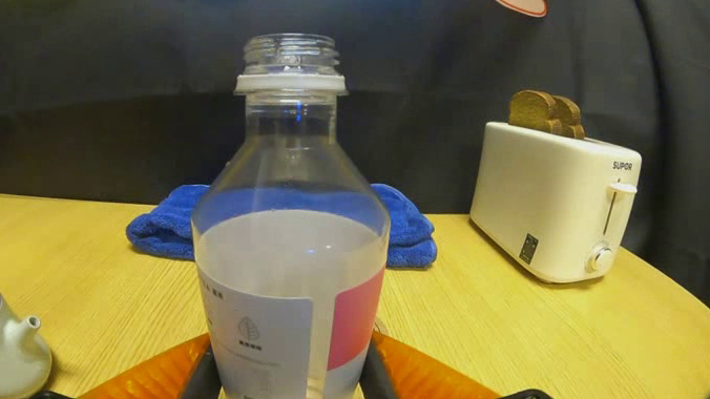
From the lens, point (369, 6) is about 36.4 cm away.
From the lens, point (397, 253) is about 31.9 cm away.
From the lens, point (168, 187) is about 40.9 cm away.
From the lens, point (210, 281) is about 7.5 cm away.
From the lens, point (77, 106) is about 32.9 cm away.
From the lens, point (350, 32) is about 37.3 cm away.
